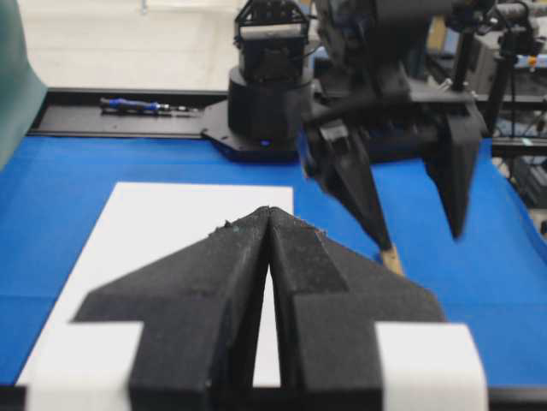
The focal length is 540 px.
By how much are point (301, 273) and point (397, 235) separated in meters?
0.533

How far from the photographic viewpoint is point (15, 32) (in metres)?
0.792

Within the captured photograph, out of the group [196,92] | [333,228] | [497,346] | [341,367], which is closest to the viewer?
[341,367]

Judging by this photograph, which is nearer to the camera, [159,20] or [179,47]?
[179,47]

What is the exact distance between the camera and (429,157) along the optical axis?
1.268 feet

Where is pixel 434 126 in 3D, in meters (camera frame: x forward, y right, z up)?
(0.371, 0.116, 0.052)

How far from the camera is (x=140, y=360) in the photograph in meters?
0.069

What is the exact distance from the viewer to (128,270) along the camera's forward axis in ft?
1.788

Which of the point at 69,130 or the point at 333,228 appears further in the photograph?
the point at 69,130

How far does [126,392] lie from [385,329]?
0.034 metres

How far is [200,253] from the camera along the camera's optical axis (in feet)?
0.373

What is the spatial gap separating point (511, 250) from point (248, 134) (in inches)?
14.63

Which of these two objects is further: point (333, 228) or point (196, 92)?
point (196, 92)

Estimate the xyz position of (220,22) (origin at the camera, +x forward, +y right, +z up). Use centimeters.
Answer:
(381.6, -30.5, 126.4)

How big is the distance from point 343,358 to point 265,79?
0.691m

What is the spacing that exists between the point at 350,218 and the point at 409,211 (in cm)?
7.6

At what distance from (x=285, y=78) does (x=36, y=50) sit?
3010mm

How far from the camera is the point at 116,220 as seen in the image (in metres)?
0.619

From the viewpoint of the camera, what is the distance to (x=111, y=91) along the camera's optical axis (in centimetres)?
92.8

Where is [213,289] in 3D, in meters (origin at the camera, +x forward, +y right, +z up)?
(0.086, -0.008, -0.014)

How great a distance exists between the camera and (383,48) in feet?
1.151

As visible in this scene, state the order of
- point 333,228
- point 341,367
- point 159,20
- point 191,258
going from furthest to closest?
point 159,20
point 333,228
point 191,258
point 341,367

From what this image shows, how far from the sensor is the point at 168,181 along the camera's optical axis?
695 mm
